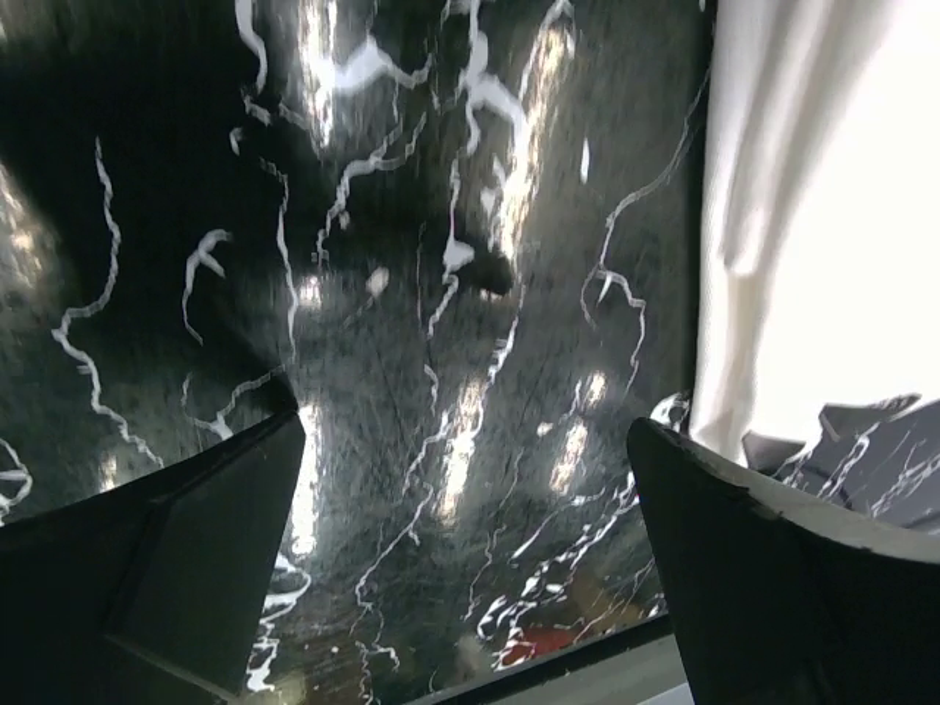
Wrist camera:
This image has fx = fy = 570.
the white fabric at (x=820, y=216) horizontal side vs hand: Right.
forward gap from the jaw tips along the approach axis to the white fabric at (x=820, y=216): 2.0 inches.
